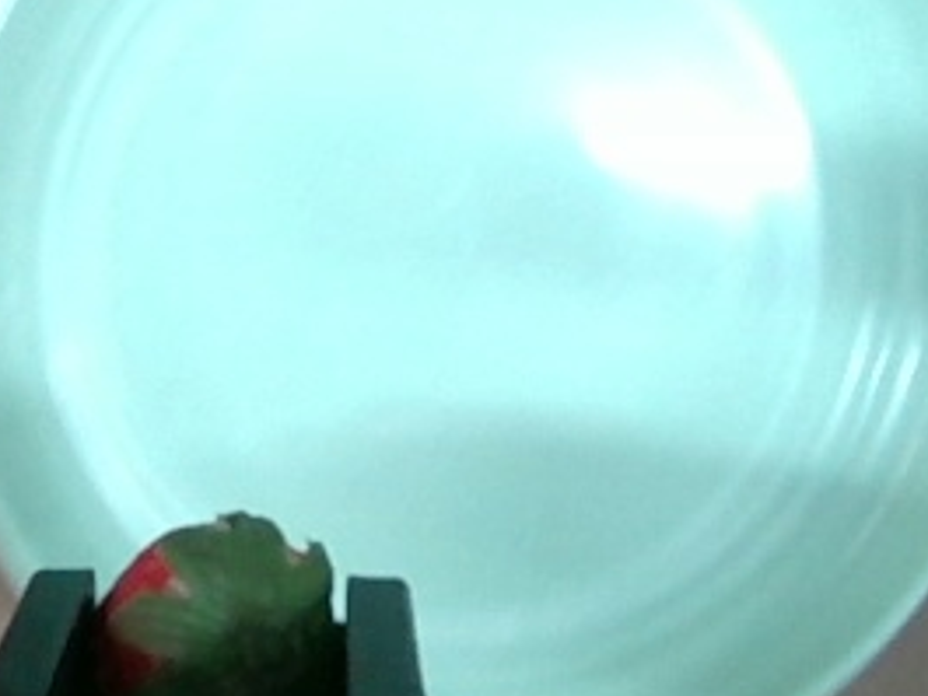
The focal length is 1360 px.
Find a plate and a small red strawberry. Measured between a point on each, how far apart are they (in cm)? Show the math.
Plate: at (488, 159), depth ≈ 25.8 cm
Small red strawberry: at (215, 634), depth ≈ 14.0 cm
Difference across the image ≈ 6.8 cm
Depth difference = 25.8 - 14.0 = 11.8 cm
Straight-line distance = √(difference across the image² + depth difference²) = √(6.8² + 11.8²) = 13.6 cm
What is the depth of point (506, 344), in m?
0.260
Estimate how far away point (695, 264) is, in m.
0.261
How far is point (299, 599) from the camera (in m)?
0.146
